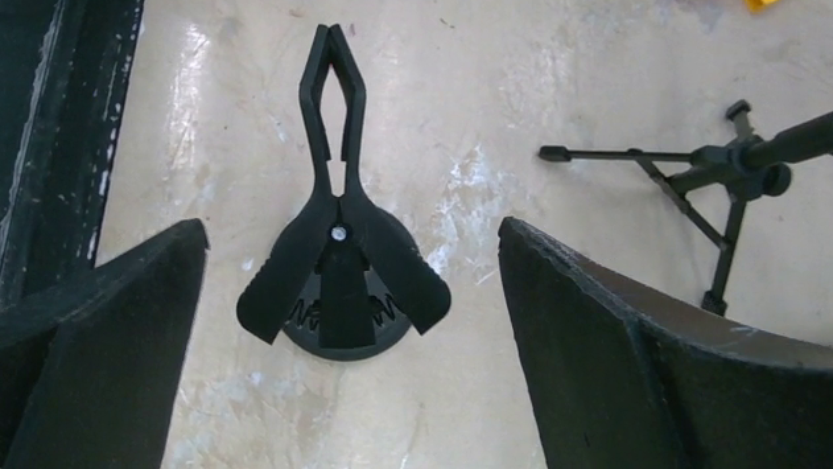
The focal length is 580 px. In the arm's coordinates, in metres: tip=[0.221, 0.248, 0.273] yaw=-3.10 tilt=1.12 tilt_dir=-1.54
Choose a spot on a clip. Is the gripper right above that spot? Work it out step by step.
Clip: pixel (338, 274)
Spot straight below the gripper: (346, 263)
Gap right in the picture ≈ -0.002 m
Gap up in the picture ≈ -0.004 m
Picture right, in the arm's axes = (cos(yaw), sin(yaw)) = (cos(-3.10), sin(-3.10)) = (-0.999, -0.042)
Picture up, in the arm's axes = (-sin(yaw), cos(yaw)) = (0.042, -0.999)
Move = gap right × picture right + gap up × picture up = -0.002 × (-0.999, -0.042) + (-0.004) × (0.042, -0.999) = (0.002, 0.004) m
New position = tip + move = (0.221, 0.248) + (0.002, 0.004) = (0.223, 0.252) m
Distance to move = √(0.002² + 0.004²) = 0.004 m
Lined up (within 0.02 m)? 0.004 < 0.02, so yes
